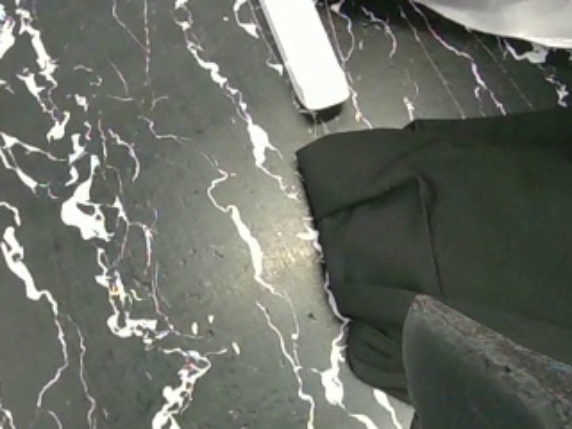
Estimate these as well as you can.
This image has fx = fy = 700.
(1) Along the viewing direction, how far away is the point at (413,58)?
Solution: The depth is 47.6 centimetres.
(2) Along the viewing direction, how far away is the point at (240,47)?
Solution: The depth is 47.5 centimetres.
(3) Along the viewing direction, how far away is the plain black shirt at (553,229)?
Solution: The depth is 41.0 centimetres.
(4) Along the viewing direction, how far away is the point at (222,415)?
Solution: The depth is 43.0 centimetres.
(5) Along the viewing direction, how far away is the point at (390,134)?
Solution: The depth is 43.1 centimetres.
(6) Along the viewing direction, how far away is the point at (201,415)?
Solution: The depth is 43.0 centimetres.
